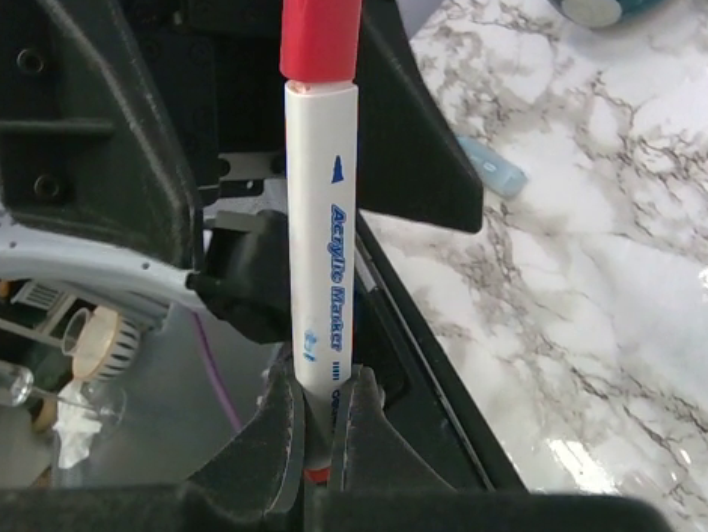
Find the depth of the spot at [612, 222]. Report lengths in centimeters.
38.8 cm from the camera.

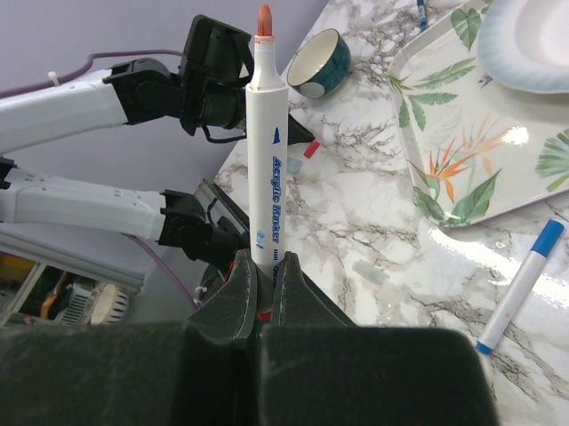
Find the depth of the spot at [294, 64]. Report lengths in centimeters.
62.5 cm from the camera.

